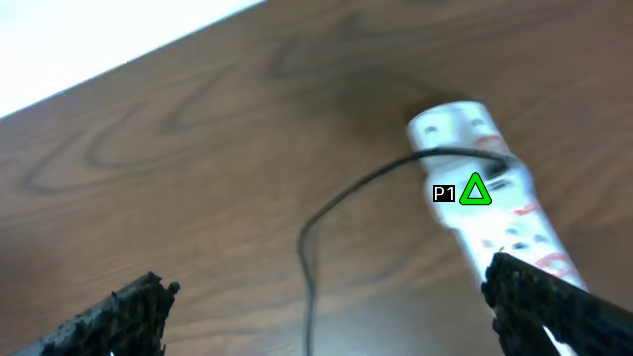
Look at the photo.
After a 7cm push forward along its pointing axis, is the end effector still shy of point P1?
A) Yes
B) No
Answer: A
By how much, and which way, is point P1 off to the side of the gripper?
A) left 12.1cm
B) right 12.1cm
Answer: B
